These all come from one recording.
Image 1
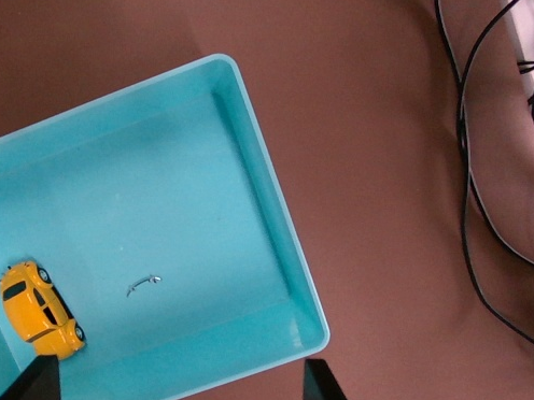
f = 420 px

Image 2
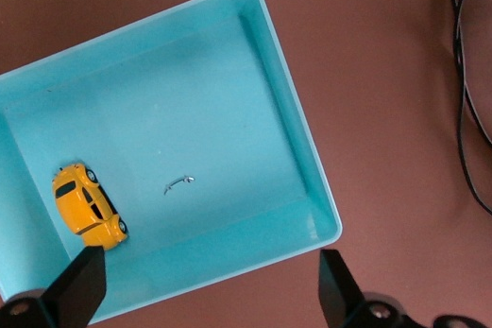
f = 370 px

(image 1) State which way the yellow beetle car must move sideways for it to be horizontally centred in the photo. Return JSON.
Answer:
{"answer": "right"}
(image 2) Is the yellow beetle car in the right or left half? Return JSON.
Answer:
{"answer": "left"}
